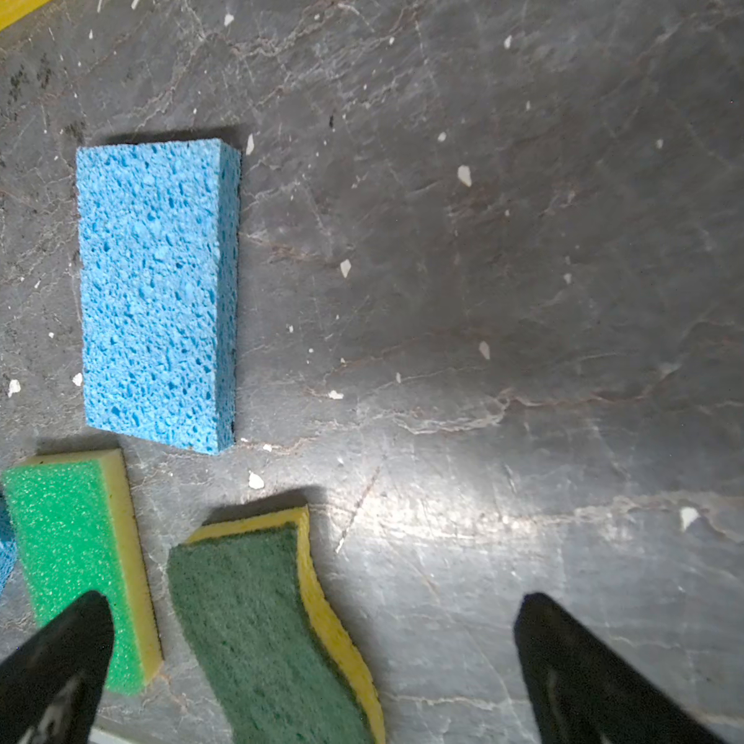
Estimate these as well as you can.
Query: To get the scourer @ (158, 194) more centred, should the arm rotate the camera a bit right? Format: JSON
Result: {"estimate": "no"}
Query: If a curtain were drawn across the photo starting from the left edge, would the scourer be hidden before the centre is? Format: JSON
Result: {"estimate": "yes"}
